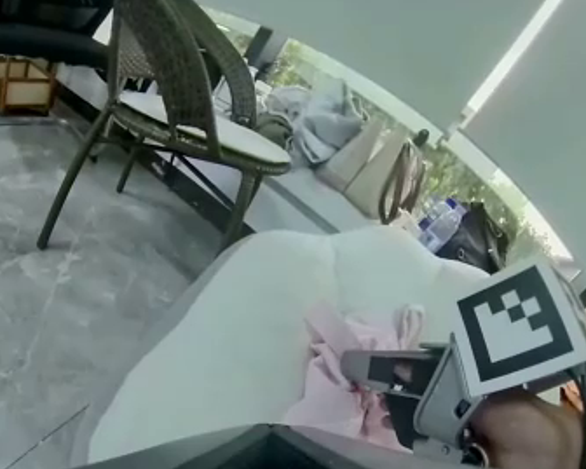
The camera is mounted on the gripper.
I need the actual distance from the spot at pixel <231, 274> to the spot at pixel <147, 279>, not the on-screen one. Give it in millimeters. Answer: 459
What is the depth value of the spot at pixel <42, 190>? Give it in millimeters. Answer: 621
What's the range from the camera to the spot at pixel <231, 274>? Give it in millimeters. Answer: 279
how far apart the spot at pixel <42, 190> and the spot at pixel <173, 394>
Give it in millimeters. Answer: 850
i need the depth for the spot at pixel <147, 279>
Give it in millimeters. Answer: 612
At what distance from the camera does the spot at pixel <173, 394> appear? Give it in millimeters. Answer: 173
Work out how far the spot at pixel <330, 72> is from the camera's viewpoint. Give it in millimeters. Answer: 1074
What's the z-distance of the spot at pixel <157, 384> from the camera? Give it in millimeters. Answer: 174
